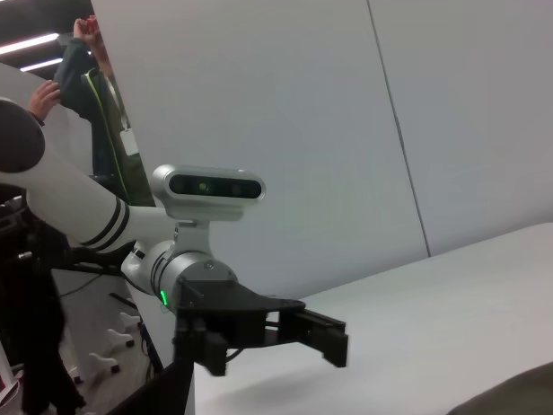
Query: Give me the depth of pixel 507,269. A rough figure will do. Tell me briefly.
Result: I'd say 73 centimetres.
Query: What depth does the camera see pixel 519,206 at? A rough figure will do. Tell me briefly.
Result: Close to 92 centimetres.
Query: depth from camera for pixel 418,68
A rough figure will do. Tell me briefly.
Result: It's 89 centimetres away.
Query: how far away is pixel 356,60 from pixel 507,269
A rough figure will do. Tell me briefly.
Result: Around 39 centimetres, point to point.
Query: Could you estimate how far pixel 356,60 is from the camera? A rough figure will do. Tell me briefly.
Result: Pixel 356,60 sits about 88 centimetres away.
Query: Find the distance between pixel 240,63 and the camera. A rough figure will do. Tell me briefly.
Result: The camera is 86 centimetres from pixel 240,63.
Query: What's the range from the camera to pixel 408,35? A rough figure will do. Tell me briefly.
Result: Looks like 88 centimetres.
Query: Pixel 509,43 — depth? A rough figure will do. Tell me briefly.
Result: The camera is 90 centimetres from pixel 509,43.
